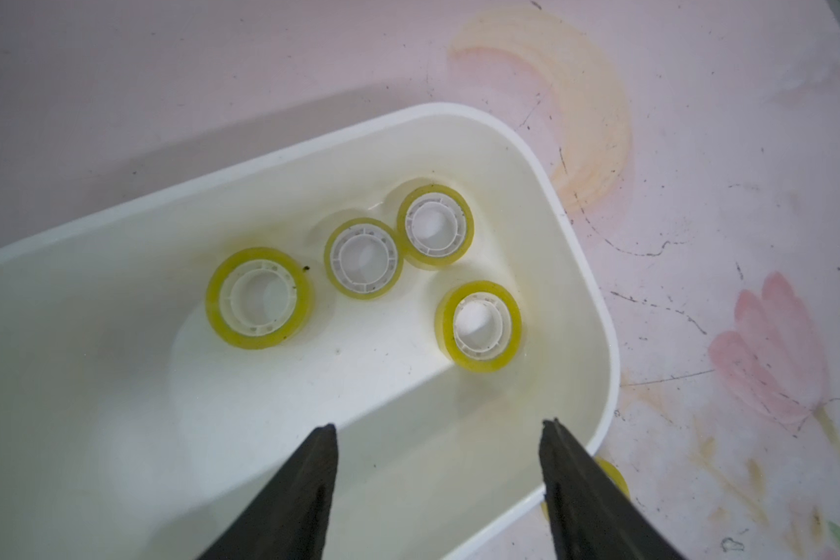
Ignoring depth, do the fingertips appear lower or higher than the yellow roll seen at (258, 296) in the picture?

Lower.

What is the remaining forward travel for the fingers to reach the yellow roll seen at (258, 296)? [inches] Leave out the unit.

3.5

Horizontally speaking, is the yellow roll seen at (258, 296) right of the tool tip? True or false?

False.

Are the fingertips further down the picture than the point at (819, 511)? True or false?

False.

